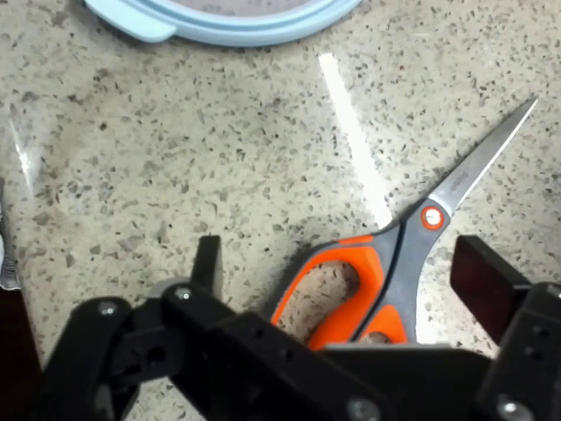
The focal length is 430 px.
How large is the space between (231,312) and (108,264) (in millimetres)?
99

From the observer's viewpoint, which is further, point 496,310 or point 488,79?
point 488,79

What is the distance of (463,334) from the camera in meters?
0.212

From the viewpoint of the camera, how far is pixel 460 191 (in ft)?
0.719

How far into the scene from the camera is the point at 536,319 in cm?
10.0

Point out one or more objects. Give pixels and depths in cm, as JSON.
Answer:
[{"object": "round lid", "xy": [258, 32], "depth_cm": 20.6}]

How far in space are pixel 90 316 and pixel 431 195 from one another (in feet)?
0.556

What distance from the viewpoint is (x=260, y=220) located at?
20.0 centimetres

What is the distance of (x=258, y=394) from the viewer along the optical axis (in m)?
0.083

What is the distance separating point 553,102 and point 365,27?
0.116 m

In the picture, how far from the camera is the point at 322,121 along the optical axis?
217 mm

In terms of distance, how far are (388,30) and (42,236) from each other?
20.2 centimetres

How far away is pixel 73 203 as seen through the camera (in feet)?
0.602

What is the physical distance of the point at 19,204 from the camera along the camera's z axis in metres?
0.179

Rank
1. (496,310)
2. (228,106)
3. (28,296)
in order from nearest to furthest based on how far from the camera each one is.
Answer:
(496,310) < (28,296) < (228,106)

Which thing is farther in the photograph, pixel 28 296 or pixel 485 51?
pixel 485 51

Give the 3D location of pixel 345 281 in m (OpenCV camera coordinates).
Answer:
(0.031, 0.034, 0.204)

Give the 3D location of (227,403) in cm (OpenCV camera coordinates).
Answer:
(-1.3, 4.5, 9.9)
